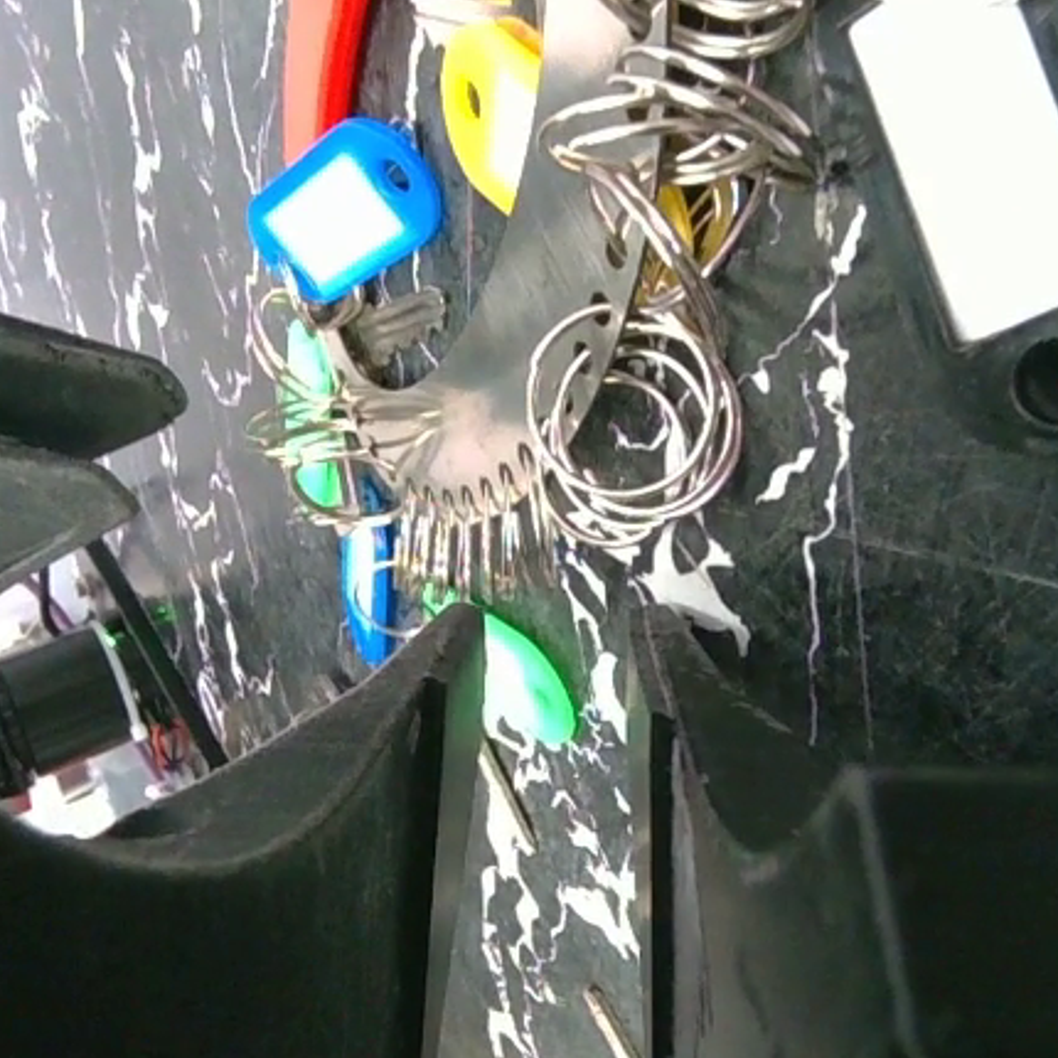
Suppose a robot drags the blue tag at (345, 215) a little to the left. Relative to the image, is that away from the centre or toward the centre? away from the centre
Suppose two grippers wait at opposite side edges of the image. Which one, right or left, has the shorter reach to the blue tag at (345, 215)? left
